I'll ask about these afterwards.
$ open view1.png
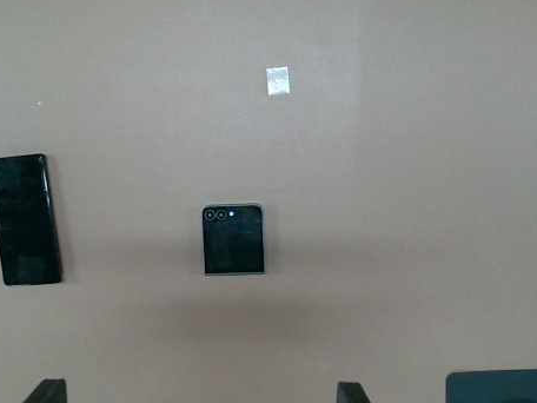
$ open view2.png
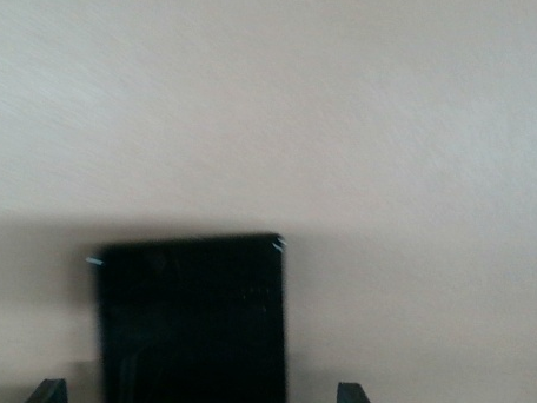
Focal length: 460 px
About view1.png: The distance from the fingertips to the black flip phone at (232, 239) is 15 inches.
